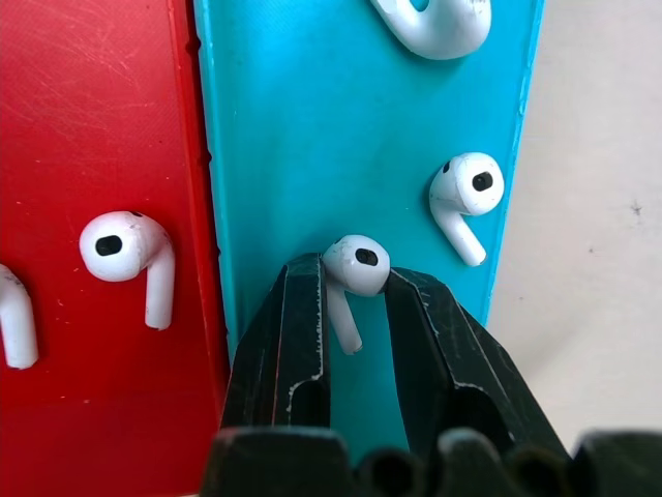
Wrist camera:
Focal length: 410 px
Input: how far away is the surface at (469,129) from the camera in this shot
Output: Around 0.102 metres.
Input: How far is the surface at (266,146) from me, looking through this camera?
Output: Around 0.090 metres.
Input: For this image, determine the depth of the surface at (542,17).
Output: Around 0.095 metres.
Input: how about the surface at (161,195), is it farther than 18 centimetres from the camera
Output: Nope.
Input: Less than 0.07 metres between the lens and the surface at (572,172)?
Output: Nope.
